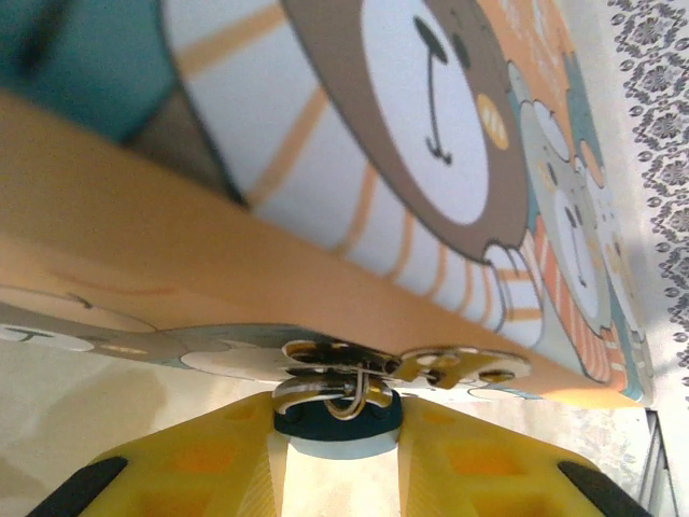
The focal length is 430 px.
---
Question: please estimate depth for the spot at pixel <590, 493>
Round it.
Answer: 0.06 m.

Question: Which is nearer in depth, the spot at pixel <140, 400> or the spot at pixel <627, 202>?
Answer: The spot at pixel <140, 400>.

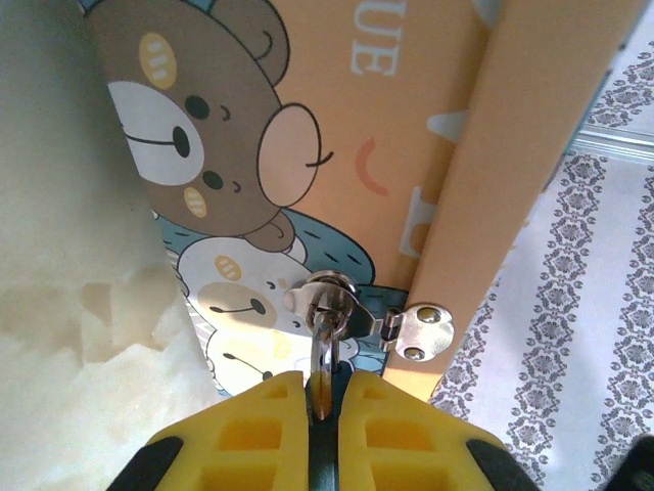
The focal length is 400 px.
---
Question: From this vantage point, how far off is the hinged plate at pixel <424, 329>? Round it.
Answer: 0.09 m.

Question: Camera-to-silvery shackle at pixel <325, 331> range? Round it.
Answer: 0.09 m.

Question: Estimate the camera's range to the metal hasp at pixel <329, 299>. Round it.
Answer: 0.09 m.

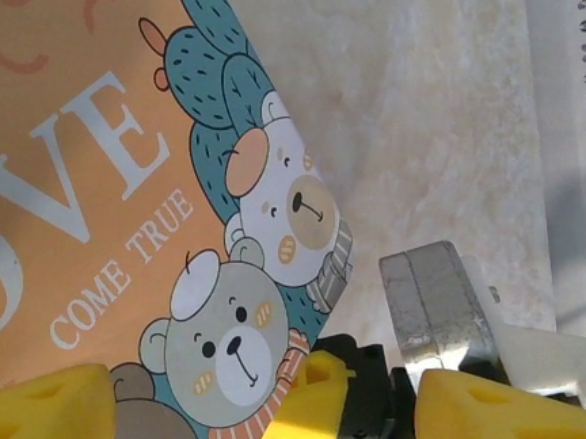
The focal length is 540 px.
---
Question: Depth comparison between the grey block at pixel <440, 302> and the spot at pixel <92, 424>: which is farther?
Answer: The grey block at pixel <440, 302>.

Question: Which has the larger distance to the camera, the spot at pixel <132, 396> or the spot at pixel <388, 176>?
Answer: The spot at pixel <388, 176>.

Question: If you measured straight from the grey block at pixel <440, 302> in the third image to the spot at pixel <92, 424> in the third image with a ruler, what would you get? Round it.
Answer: 0.09 m.

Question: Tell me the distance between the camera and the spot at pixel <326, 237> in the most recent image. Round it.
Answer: 0.18 m.

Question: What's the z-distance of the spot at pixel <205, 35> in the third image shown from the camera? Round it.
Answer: 0.14 m.

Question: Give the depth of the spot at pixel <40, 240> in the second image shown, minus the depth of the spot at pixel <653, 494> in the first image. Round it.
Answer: -0.42 m.

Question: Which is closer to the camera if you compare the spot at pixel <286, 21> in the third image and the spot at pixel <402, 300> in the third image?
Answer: The spot at pixel <402, 300> in the third image.

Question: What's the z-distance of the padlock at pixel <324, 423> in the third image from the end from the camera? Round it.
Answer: 0.08 m.

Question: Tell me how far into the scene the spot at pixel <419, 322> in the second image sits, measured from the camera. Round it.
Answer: 0.09 m.

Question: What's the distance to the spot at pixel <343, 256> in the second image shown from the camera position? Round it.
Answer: 0.08 m.

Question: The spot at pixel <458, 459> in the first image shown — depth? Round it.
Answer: 0.07 m.

